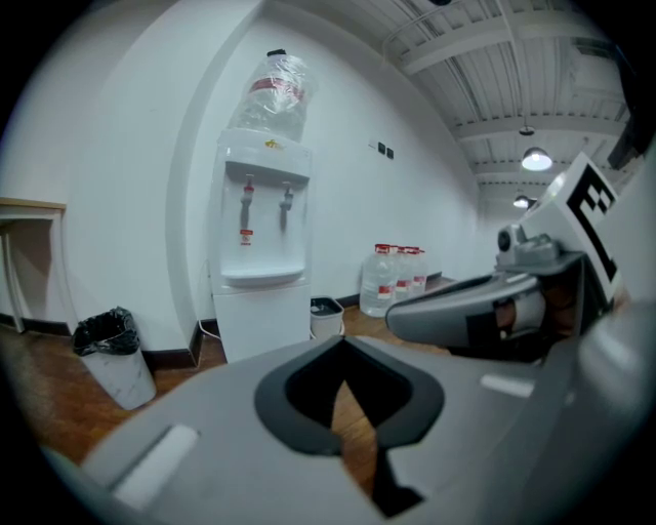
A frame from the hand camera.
Q1. Need depth of the point at [456, 139] from the camera.
A1. 240.4 cm

Q2. Judging from the image, how far is the point at [277, 247] from the point at [393, 241]?
A2. 117.2 cm

Q3. Let me know the depth of the point at [393, 241].
A3. 135.3 cm

Q4. In three-dimensional space, how far apart are the point at [456, 139] and the point at [371, 198]?
A4. 365.3 cm

Q5. How far apart, point to point, are the point at [357, 321] and the point at [395, 255]?
A5. 54.1 cm

Q6. From the camera, how far is the point at [371, 198]?
A6. 114.9 cm

Q7. The point at [357, 321] closer than 180 cm to the lens? True or false?
A7. True

Q8. Between the point at [395, 255] and the point at [277, 247], which is nearer the lens?
A8. The point at [277, 247]

